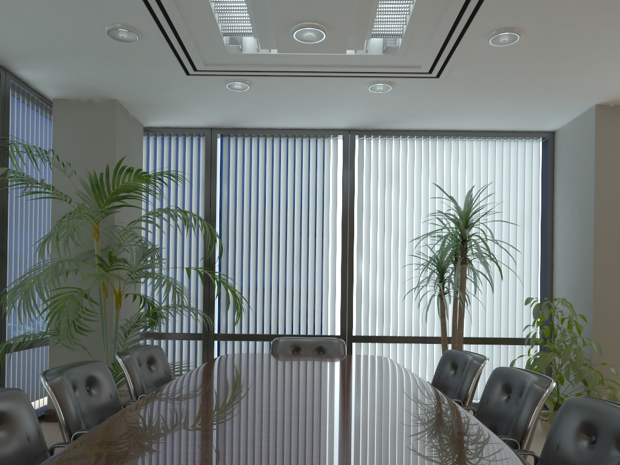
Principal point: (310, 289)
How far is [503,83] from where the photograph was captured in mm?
4515

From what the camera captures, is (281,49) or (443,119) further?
(443,119)

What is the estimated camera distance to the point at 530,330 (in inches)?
233

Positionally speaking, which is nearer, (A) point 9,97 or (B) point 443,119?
(A) point 9,97

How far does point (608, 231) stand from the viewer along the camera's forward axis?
4.98 meters

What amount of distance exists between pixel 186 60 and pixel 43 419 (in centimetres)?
350

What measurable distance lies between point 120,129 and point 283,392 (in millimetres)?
3645

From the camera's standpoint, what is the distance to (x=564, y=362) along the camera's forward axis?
455cm

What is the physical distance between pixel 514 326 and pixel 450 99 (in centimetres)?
258

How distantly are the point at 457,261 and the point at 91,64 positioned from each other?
3706mm

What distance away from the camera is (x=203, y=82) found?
15.1 ft

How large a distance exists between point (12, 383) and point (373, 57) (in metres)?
4.15

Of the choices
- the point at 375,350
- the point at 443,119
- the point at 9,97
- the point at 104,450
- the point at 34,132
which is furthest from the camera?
the point at 375,350

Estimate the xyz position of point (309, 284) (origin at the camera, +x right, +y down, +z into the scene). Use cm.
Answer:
(-1, -5, 598)

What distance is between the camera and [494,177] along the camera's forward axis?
19.5 ft

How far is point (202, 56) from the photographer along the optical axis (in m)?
4.07

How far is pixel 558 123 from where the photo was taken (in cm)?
555

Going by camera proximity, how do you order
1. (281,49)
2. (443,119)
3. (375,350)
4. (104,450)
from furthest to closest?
(375,350)
(443,119)
(281,49)
(104,450)

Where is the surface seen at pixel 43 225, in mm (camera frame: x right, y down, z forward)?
(-2642, -632, 5288)

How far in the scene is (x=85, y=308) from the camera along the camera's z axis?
460 centimetres

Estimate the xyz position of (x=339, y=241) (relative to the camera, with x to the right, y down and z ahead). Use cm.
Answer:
(34, -53, 600)

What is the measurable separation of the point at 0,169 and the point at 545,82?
4262 mm

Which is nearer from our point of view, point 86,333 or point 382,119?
point 86,333
